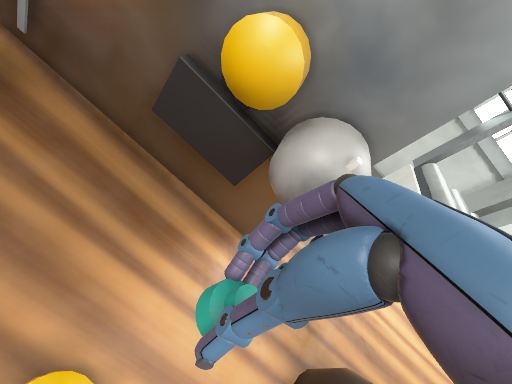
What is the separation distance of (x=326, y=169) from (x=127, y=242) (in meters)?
0.22

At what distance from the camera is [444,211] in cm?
7.7

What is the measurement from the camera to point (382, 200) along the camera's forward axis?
9.4 centimetres

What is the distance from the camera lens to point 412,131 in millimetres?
218

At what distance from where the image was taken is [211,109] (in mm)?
236

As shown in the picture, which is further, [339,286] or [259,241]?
[259,241]

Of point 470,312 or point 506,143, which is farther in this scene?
point 506,143

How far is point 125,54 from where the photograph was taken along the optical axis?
0.867 feet

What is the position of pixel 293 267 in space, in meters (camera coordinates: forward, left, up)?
(0.101, -0.015, -0.031)

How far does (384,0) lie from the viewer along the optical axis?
0.17 m

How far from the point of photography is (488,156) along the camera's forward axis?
3114mm

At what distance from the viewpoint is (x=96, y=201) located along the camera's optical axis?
26.9cm

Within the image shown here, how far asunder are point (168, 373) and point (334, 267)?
0.782 feet

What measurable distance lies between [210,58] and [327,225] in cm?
19.1

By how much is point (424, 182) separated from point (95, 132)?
267.6 centimetres

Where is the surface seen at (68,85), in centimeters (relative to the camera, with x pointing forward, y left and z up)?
(31.3, 23.6, 13.4)

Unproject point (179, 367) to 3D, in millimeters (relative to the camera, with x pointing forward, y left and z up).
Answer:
(245, 75, -173)

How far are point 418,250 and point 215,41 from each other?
0.773 feet

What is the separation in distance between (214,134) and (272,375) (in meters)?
0.29

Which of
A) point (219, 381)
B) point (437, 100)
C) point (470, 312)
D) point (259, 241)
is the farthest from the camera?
point (219, 381)

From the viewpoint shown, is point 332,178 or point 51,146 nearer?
point 332,178

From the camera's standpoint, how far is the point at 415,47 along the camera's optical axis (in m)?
0.18

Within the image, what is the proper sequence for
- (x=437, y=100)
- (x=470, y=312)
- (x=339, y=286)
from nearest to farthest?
1. (x=470, y=312)
2. (x=339, y=286)
3. (x=437, y=100)
